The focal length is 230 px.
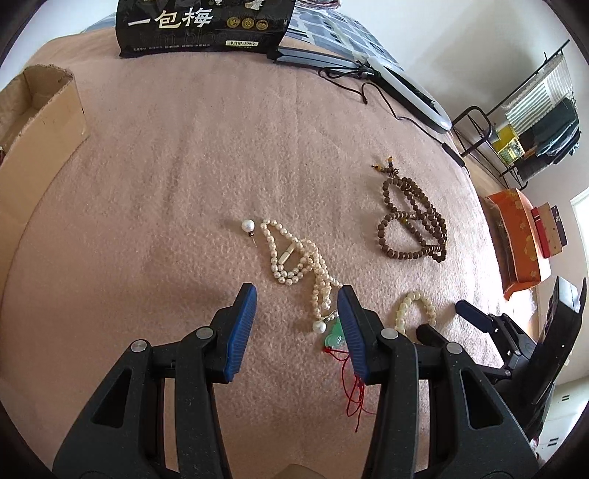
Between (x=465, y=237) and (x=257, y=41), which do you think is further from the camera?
(x=465, y=237)

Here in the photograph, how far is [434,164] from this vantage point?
0.304 meters

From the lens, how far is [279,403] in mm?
111

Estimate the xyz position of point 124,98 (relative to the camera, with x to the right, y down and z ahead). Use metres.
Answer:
(-0.170, -0.133, 0.147)

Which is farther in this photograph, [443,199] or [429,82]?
[429,82]

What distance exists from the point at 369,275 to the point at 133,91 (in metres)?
0.286

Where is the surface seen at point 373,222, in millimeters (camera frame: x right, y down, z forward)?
(69, -8, 195)

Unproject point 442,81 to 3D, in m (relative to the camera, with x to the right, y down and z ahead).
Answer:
(1.185, -1.218, 1.234)

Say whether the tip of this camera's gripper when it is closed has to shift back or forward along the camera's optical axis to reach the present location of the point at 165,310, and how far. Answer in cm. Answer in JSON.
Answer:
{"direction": "back", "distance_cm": 2.1}

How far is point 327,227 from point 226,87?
181 mm

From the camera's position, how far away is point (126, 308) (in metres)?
0.100

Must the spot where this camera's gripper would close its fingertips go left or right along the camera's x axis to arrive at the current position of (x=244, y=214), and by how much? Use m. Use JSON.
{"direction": "left", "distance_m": 0.034}

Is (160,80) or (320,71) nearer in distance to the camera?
(160,80)

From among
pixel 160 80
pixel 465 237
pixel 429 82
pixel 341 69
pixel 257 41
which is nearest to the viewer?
pixel 160 80

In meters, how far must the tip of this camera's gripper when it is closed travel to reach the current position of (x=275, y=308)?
0.018

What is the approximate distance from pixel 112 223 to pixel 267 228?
0.108 meters

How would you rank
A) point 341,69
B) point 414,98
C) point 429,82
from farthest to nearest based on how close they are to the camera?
point 429,82
point 414,98
point 341,69

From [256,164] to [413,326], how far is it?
193 millimetres

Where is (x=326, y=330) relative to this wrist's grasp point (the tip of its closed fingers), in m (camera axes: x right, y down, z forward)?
(0.021, 0.031, 0.011)

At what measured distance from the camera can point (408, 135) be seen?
30.5 cm

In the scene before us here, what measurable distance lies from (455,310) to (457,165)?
0.307 m

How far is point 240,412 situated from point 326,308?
0.296ft

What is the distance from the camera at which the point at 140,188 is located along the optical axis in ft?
0.422

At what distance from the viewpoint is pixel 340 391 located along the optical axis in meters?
0.127

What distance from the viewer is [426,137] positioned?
13.40 inches

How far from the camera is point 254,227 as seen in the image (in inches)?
5.94

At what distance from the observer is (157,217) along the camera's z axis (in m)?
0.127
